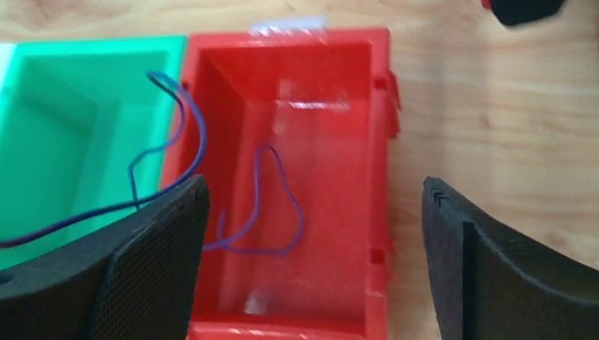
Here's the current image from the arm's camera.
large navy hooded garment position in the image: not in the image
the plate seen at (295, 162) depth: no plate in view
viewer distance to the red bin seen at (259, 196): 33.9 centimetres
